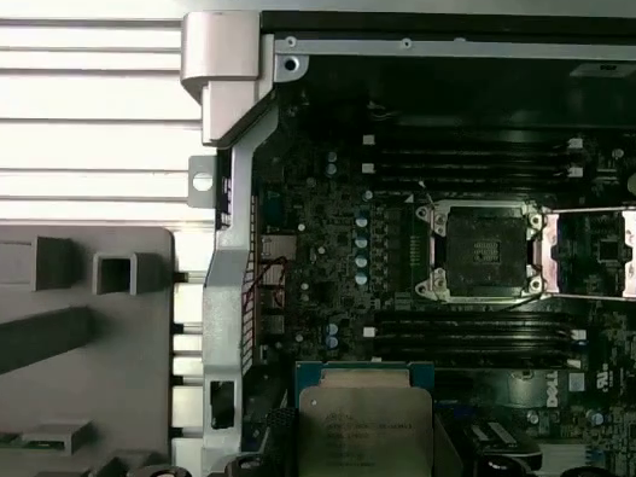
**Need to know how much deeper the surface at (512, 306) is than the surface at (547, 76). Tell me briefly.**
97 millimeters more distance.

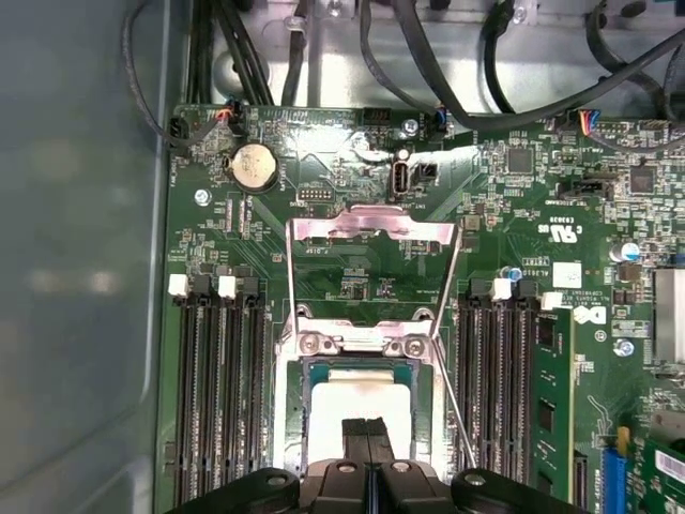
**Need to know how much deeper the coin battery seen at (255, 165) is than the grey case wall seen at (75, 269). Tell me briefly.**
58 millimeters more distance.

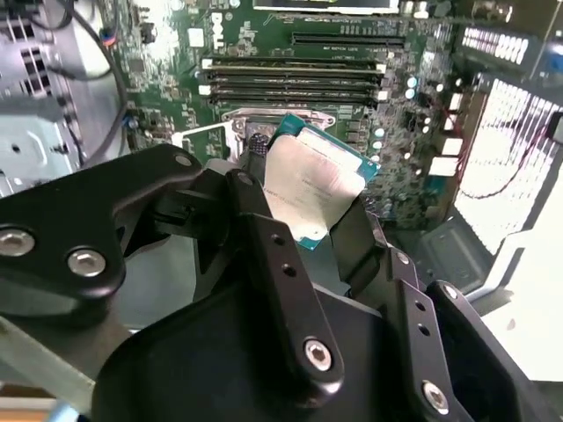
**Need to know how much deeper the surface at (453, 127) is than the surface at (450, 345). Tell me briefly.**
203 millimeters more distance.

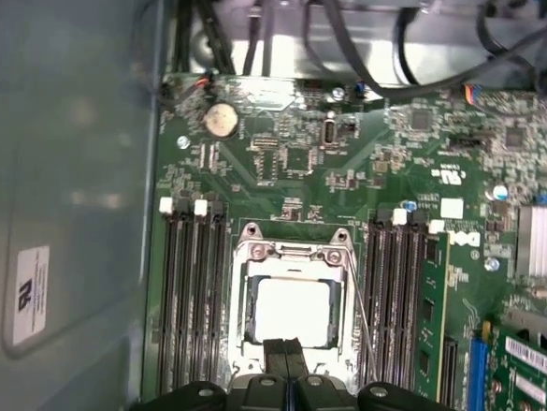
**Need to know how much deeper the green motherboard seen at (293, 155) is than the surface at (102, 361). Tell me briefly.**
49 millimeters more distance.

